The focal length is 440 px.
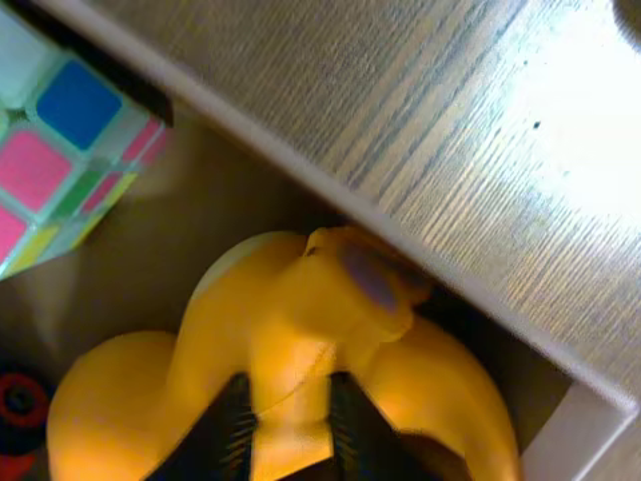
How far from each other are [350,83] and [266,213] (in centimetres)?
5.8

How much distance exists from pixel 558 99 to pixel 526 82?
0.015 metres

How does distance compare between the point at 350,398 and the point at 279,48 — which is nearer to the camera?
the point at 350,398

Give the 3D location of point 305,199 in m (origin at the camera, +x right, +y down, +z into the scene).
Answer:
(-0.006, -0.016, 0.168)

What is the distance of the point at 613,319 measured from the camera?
19.5 centimetres

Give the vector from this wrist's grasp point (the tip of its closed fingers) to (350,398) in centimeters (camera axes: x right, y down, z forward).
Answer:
(1.2, -0.5, -1.6)

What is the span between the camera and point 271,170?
0.538 feet

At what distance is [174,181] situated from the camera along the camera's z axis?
6.28 inches

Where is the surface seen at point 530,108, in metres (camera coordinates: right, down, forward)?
(0.082, -0.051, 0.173)

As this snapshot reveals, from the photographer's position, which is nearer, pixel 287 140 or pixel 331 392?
pixel 331 392

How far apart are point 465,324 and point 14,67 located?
17.3 cm

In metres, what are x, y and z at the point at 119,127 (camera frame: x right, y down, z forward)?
(-0.050, -0.028, 0.105)

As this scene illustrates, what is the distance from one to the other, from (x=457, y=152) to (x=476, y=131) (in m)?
0.011

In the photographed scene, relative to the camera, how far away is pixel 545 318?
191 millimetres

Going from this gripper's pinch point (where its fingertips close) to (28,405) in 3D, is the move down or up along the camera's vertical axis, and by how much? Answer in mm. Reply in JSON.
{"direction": "down", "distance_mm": 26}

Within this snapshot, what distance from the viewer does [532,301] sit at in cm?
18.9

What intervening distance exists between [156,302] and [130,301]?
1.0 centimetres

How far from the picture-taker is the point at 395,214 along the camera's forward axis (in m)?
0.174

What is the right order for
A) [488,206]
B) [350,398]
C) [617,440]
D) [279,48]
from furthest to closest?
[617,440], [488,206], [279,48], [350,398]

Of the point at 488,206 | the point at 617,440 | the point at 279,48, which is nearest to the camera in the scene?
the point at 279,48

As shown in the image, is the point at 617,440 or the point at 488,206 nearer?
the point at 488,206

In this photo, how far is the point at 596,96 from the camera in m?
0.176

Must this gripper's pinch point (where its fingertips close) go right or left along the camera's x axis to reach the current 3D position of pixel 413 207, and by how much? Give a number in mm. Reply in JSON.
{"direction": "right", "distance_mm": 43}

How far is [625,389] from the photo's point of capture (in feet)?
0.664

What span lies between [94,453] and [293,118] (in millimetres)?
129

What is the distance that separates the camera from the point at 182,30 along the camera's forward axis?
0.498 feet

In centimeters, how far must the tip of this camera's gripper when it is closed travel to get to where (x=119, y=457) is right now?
6.6
